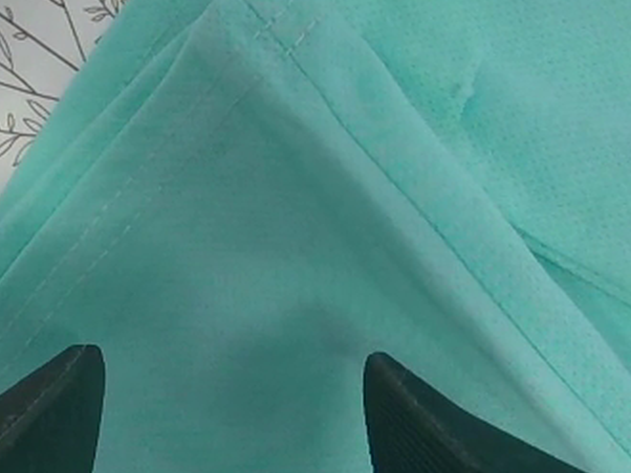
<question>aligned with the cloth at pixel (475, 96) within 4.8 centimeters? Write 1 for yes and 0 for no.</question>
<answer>0</answer>
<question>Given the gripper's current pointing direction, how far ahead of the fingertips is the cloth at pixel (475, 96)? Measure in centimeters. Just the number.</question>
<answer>4.6</answer>
